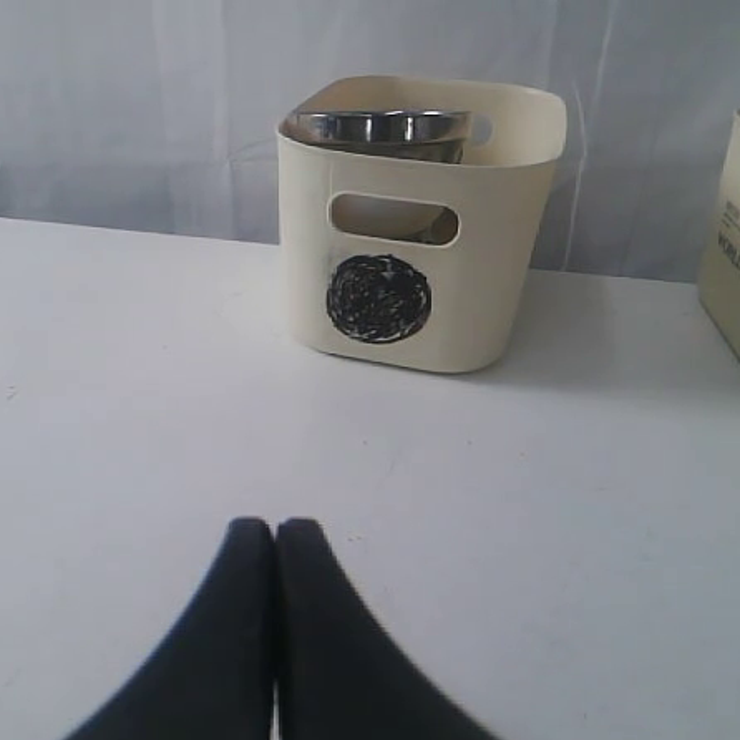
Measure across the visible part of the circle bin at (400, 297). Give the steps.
Real size ≈ 18.1 cm
Edges: (280, 215), (537, 232)
Apparent size = √((537 − 280)² + (232 − 215)²) = 258 px
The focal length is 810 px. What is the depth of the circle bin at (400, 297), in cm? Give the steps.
Distance from the camera = focal length × real size ÷ apparent size = 810 × 18.1 ÷ 258 = 56.8 cm
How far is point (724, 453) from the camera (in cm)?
51.4
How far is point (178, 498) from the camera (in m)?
0.455
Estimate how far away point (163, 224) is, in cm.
89.7
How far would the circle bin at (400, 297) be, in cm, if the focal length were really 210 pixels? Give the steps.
Distance from the camera = focal length × real size ÷ apparent size = 210 × 18.1 ÷ 258 = 14.7 cm
